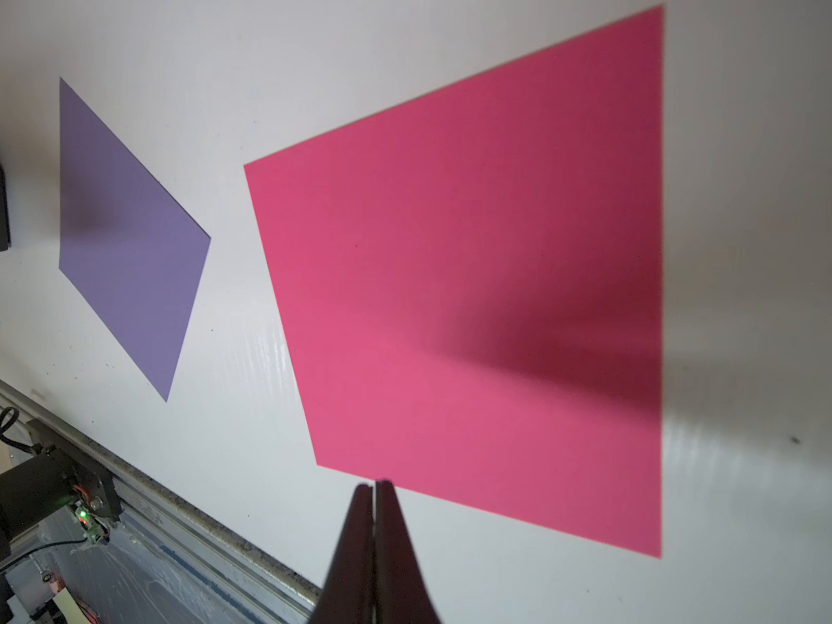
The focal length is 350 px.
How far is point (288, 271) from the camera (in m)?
0.156
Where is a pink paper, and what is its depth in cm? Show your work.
Pixel: (485, 302)
Endpoints: (272, 281), (662, 282)
Apparent span = sqrt((662 - 272)**2 + (282 - 281)**2) = 390 px
Actual span ~ 14.1 cm
Depth = focal length * actual span / apparent span = 350 * 14.1 / 390 = 12.7 cm
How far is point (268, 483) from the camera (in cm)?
21.5
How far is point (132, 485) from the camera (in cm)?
33.8
